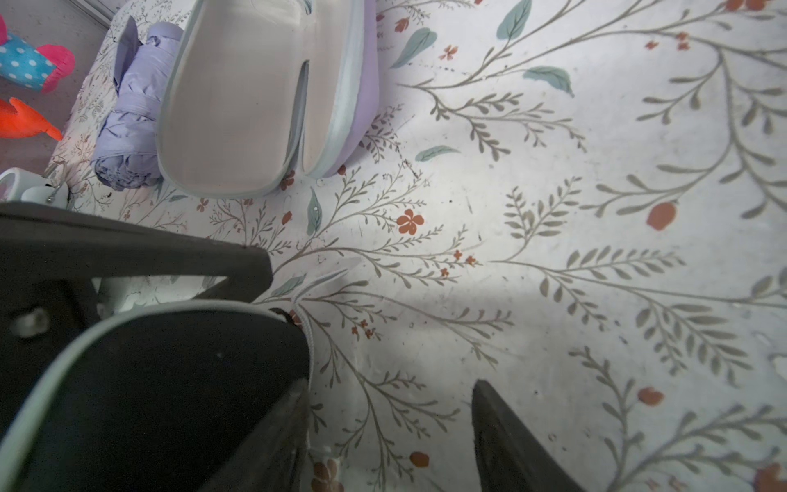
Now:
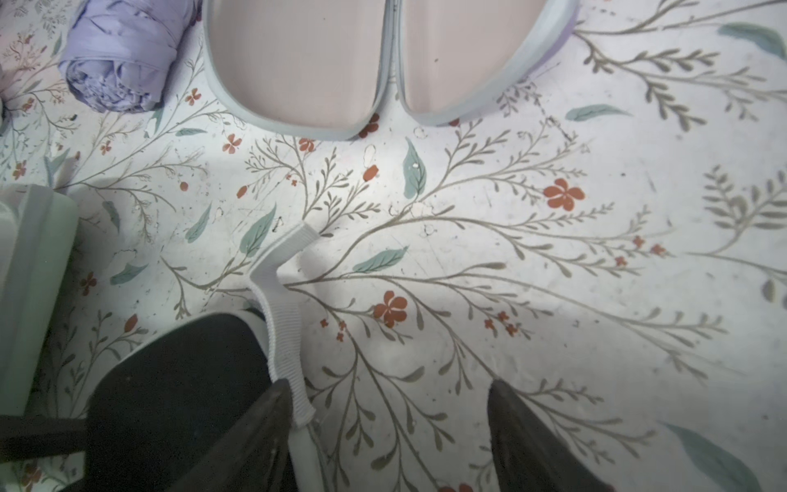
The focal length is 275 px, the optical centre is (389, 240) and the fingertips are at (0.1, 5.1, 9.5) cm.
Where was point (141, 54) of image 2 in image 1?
[142, 147]
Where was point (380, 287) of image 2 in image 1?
[287, 307]
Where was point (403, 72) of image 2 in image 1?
[304, 136]
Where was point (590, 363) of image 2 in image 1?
[419, 356]
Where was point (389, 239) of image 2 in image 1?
[295, 268]
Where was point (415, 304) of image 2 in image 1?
[308, 318]
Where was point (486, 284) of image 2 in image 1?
[355, 299]
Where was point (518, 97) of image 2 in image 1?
[385, 146]
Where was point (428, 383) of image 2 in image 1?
[313, 380]
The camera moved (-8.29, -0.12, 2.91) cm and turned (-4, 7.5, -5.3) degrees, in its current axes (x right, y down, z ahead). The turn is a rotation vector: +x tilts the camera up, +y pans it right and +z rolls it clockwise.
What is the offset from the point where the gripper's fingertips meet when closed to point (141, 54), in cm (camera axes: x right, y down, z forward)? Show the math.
Match in image 1: (142, 147)
Lens distortion: small
Without the rotation = (142, 147) rotated by (4, -7.5, 5.3) degrees = (71, 81)
Disparity in x = 71 - 141 = -70 px
Pixels from centre = 71 - 389 = -318 px
Depth = (focal length * move right - pixels from centre * move ahead) / disparity = (275 * (-8.29) - (-318) * 2.91) / (-70) = (-2279.75 - (-925.38)) / (-70) = -1354.37 / (-70) = 19.3 cm
Right of the camera ≈ -17.5 cm
Down from the camera ≈ -12.2 cm
Offset = (right, down, depth) - fingertips = (-17.5, -12.2, 19.3) - (0.1, 5.1, 9.5) = (-17.6, -17.3, 9.8) cm
Between the fingers? no
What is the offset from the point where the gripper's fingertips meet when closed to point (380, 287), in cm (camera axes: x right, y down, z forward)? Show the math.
Match in image 1: (287, 307)
Lens distortion: small
Without the rotation = (287, 307) rotated by (4, -7.5, 5.3) degrees = (240, 279)
Disparity in x = 240 - 380 = -140 px
Pixels from centre = 240 - 389 = -149 px
Depth = (focal length * move right - pixels from centre * move ahead) / disparity = (275 * (-8.29) - (-149) * 2.91) / (-140) = (-2279.75 - (-433.59)) / (-140) = -1846.16 / (-140) = 13.2 cm
Right of the camera ≈ -0.5 cm
Down from the camera ≈ 2.1 cm
Offset = (right, down, depth) - fingertips = (-0.5, 2.1, 13.2) - (0.1, 5.1, 9.5) = (-0.6, -3.0, 3.7) cm
Between the fingers? no
